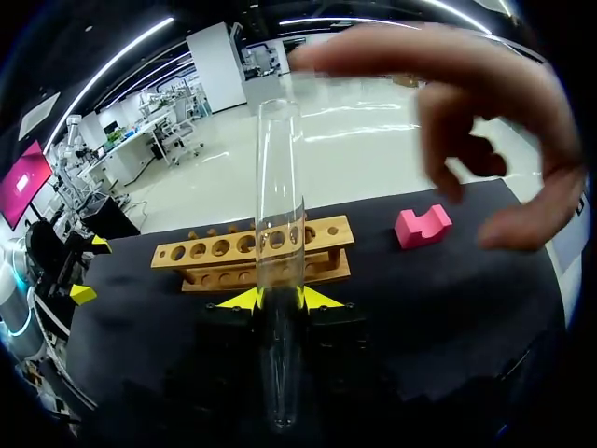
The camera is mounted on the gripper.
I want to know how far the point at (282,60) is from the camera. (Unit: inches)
approximately 183.9 inches
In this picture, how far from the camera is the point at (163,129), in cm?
approximately 248.2 centimetres
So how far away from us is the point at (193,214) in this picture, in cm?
approximately 165.9 centimetres
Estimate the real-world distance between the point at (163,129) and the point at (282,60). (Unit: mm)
approximately 4478 millimetres
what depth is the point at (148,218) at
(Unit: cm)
approximately 177.1 centimetres
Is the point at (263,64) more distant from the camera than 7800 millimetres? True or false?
false
